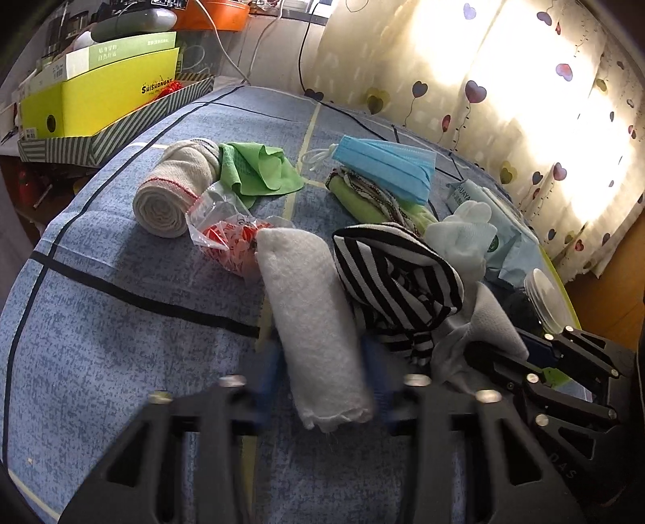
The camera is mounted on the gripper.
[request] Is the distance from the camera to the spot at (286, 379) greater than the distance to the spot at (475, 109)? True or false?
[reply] False
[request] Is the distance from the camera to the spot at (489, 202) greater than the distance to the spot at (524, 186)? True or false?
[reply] False
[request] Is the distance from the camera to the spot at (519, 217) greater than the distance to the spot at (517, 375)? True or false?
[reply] True
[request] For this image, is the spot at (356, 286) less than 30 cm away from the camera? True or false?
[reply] True
